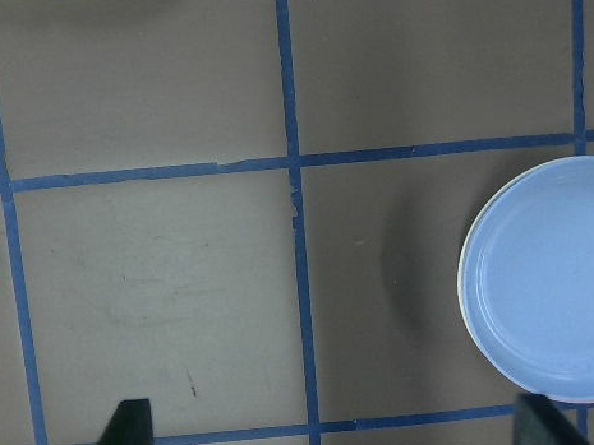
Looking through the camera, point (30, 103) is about 48.1 cm away.
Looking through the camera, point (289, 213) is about 50.6 cm away.
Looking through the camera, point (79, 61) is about 47.7 cm away.
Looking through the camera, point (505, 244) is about 51.0 cm away.
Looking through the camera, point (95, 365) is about 52.0 cm away.
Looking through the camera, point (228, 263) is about 51.1 cm away.
